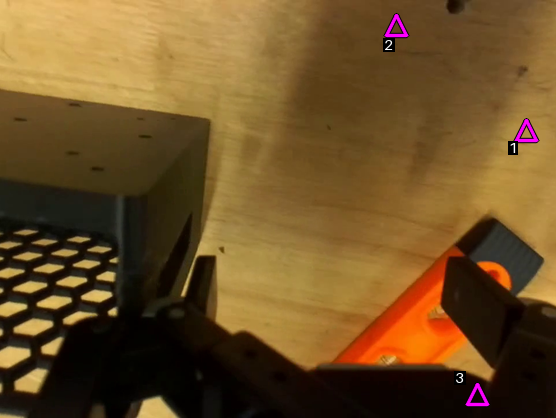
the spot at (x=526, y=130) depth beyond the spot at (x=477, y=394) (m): 0.146
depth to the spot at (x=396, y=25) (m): 0.217
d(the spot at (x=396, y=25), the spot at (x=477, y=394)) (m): 0.182
